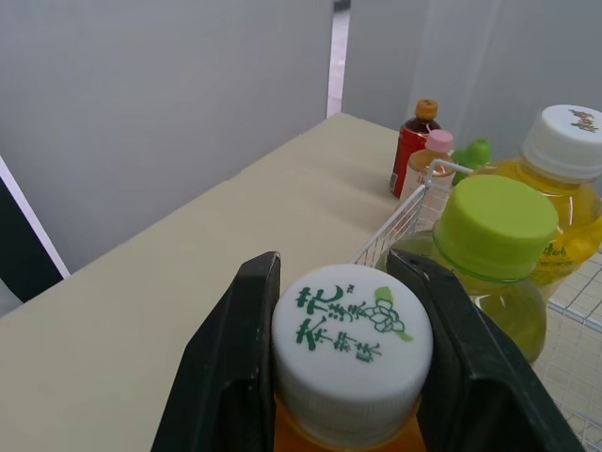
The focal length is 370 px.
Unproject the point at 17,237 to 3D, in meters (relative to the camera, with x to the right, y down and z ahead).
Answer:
(-0.417, 0.015, 0.535)

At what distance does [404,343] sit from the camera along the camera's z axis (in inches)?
2.62

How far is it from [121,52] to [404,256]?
1.836 ft

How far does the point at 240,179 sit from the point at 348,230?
0.742 feet

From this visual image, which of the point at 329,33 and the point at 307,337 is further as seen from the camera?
the point at 329,33

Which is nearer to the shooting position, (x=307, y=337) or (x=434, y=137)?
(x=307, y=337)

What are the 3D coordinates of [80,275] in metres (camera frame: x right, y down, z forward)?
(-0.292, 0.063, 0.483)

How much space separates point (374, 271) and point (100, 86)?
560mm

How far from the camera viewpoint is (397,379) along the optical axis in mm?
63

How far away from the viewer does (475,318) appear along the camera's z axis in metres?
0.07

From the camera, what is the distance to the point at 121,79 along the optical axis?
0.53 metres

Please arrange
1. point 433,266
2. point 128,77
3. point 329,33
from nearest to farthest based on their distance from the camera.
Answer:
1. point 433,266
2. point 128,77
3. point 329,33

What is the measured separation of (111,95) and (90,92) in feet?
0.09

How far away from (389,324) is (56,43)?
54.9 cm

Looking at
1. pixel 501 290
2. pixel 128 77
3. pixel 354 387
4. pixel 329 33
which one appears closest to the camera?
pixel 354 387

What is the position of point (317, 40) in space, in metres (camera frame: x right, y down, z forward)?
(0.031, -0.394, 0.778)

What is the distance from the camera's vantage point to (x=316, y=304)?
0.07 metres

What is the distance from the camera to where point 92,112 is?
52.0 centimetres

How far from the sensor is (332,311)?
0.07 m

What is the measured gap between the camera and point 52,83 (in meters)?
0.47

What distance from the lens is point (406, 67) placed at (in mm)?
845

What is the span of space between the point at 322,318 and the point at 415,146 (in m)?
0.49
